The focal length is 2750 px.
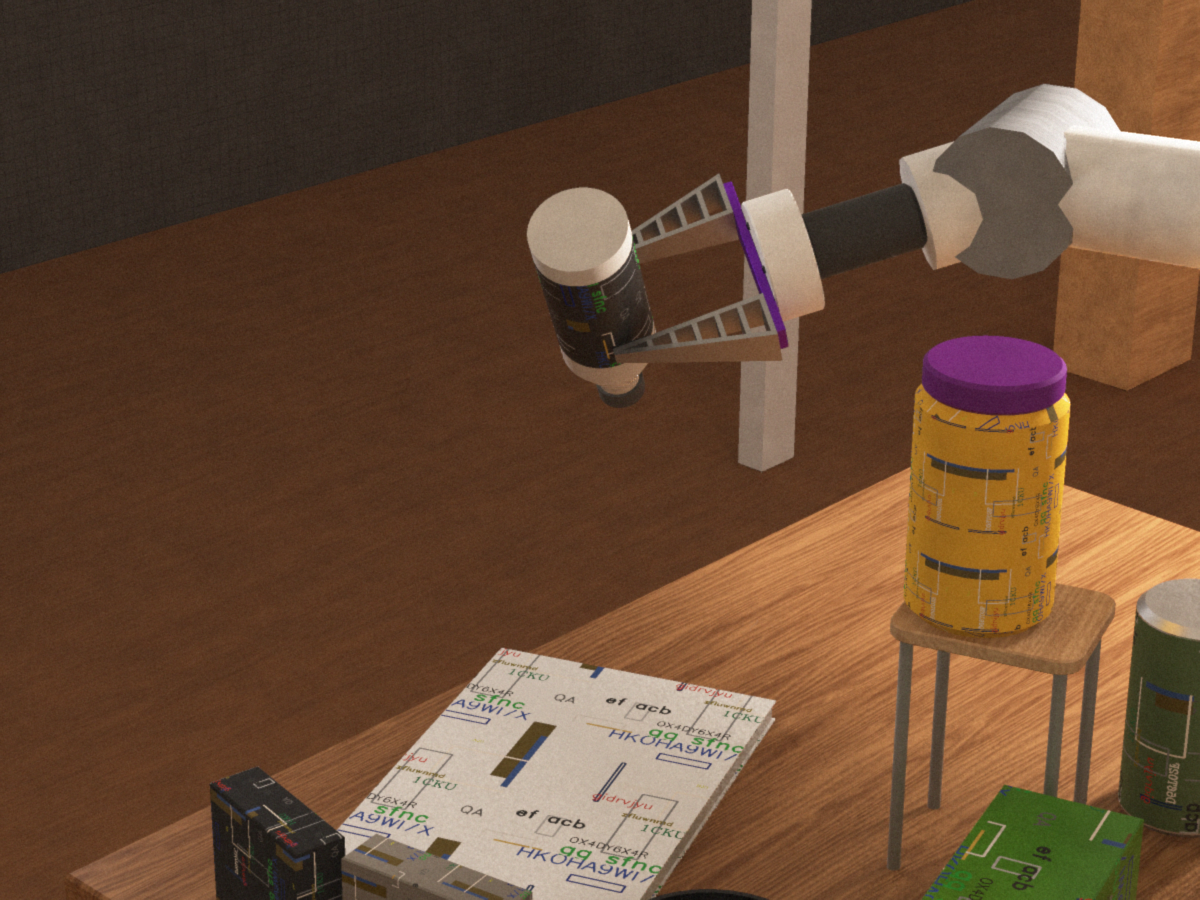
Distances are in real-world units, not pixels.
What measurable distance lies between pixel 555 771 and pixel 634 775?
0.139ft

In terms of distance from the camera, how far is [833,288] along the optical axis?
4.564 m

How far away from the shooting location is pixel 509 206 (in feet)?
16.192

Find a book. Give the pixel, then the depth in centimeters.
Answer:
(566, 777), 146.1 centimeters

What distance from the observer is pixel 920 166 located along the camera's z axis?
164.5cm

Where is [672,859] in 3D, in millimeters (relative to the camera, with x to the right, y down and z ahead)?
(37, 209, 1402)

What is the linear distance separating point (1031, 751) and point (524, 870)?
1.019 ft

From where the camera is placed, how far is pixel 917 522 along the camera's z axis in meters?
1.328

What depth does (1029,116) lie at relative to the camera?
5.361 feet

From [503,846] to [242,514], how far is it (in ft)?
7.837

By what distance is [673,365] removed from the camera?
4.248m

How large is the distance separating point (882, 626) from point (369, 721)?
1.651m

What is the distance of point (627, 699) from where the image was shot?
5.051 feet

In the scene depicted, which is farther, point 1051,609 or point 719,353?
point 719,353

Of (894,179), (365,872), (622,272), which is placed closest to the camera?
(365,872)

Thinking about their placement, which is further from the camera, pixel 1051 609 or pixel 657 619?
pixel 657 619

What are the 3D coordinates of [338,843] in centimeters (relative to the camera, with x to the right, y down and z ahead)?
(-12.3, 18.5, 129.5)

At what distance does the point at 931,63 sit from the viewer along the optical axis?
19.052 feet

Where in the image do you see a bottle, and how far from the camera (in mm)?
(592,287), 1595 mm
